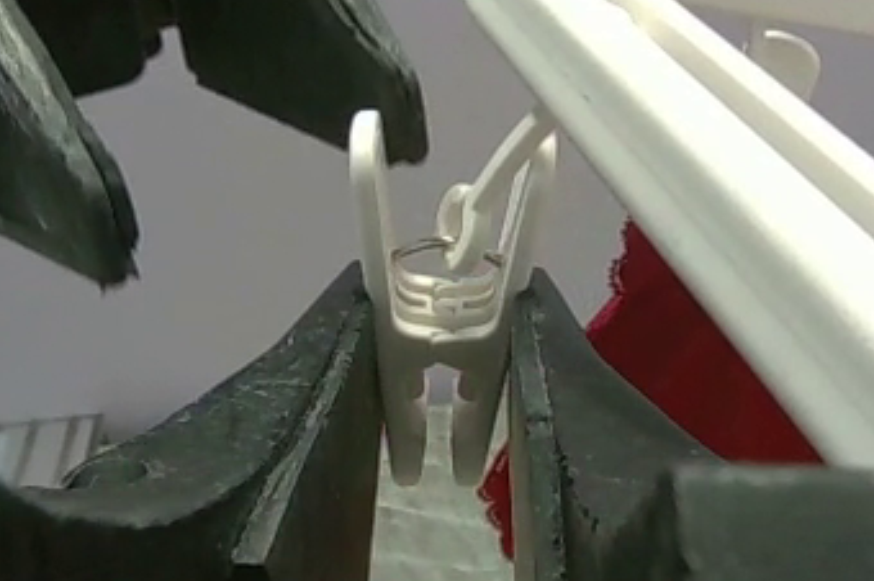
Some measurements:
jaw tip to the white clip at column 438, row 320 distance - 1 in
